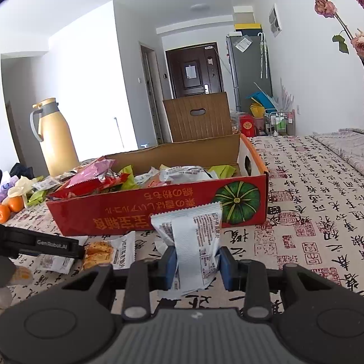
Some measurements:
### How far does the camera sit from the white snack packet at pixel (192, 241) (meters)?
around 0.12m

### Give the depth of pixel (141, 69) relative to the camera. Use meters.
around 3.09m

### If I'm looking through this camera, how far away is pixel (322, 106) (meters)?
around 1.07m

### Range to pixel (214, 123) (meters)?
around 1.20m

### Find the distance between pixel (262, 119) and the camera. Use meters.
around 2.03m

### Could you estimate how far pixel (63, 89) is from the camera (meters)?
around 2.68m

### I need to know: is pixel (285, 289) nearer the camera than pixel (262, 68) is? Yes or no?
yes

